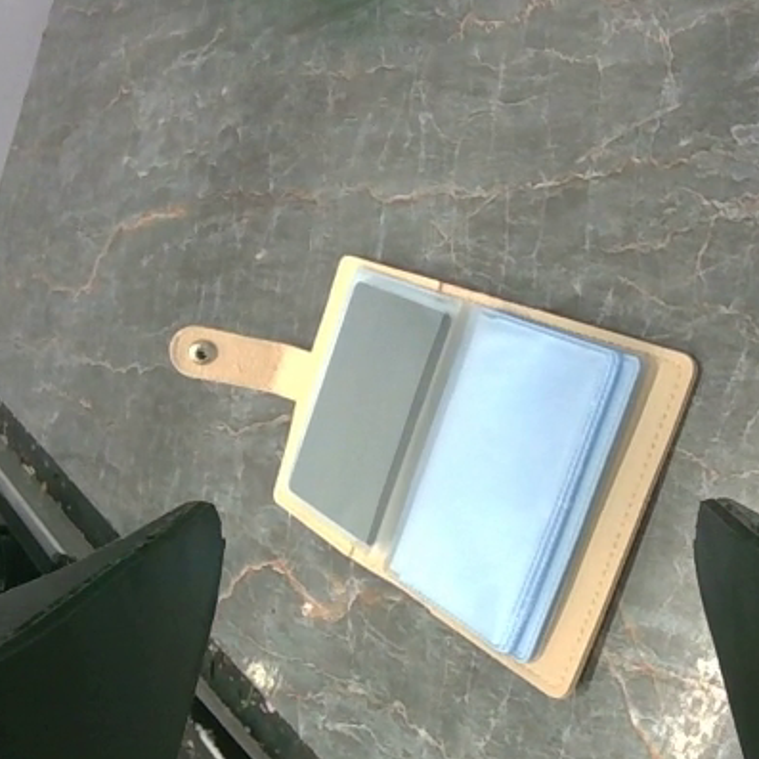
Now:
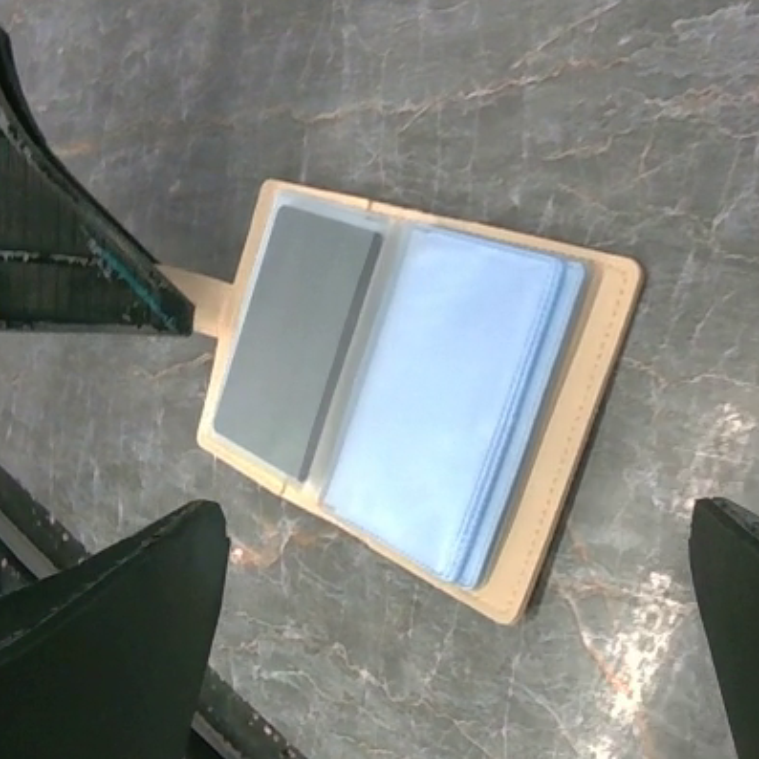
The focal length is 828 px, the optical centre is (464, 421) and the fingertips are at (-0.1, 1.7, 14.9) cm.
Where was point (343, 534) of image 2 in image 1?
[406, 598]
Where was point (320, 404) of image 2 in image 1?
[388, 472]
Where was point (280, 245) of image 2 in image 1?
[355, 319]
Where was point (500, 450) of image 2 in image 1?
[556, 530]
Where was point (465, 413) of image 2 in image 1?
[524, 493]
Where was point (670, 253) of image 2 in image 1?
[723, 350]
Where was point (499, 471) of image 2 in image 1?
[555, 550]
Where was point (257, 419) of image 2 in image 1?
[329, 482]
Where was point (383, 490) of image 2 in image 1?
[445, 560]
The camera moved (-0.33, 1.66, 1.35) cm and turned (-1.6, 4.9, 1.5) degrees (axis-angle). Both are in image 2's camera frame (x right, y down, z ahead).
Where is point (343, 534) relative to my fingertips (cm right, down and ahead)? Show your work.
Same point in image 1: (406, 598)
Lens distortion: small
Corrected for the turn = (406, 598) rotated by (1.6, -4.9, -1.5) degrees = (339, 578)
Parallax in y = 578 − 534 = 44 px
Pixels from centre = 578 − 421 = 157 px
Depth = (focal length × move down − pixels from centre × move ahead) / parallax = (828 × 1.66 − 157 × 1.35) / 44 = (1374.48 − 211.95) / 44 = 1162.53 / 44 = 26.4 cm
Right of the camera = (x − centre x) × depth / focal length = (343 − 464) × 26.4 / 828 = -3.9 cm
Down from the camera = (y − centre y) × depth / focal length = (534 − 421) × 26.4 / 828 = 3.6 cm
From the fingertips = (right, down, depth) − fingertips = (-3.9, 3.6, 26.4) − (-0.1, 1.7, 14.9) = (-3.8, 1.9, 11.5) cm
Is that point where the fingertips would close? no
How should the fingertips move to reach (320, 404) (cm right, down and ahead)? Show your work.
Same point in image 1: (388, 472)
Lens distortion: small
Corrected for the turn = (388, 472) rotated by (1.6, -4.9, -1.5) degrees = (317, 452)
Parallax in y = 452 − 404 = 48 px
Pixels from centre = 452 − 421 = 31 px
Depth = (focal length × move down − pixels from centre × move ahead) / parallax = (828 × 1.66 − 31 × 1.35) / 48 = (1374.48 − 41.85) / 48 = 1332.63 / 48 = 27.8 cm
Right of the camera = (x − centre x) × depth / focal length = (320 − 464) × 27.8 / 828 = -4.8 cm
Down from the camera = (y − centre y) × depth / focal length = (404 − 421) × 27.8 / 828 = -0.6 cm
From the fingertips = (right, down, depth) − fingertips = (-4.8, -0.6, 27.8) − (-0.1, 1.7, 14.9) = (-4.7, -2.3, 12.9) cm
Is that point where the fingertips would close? no
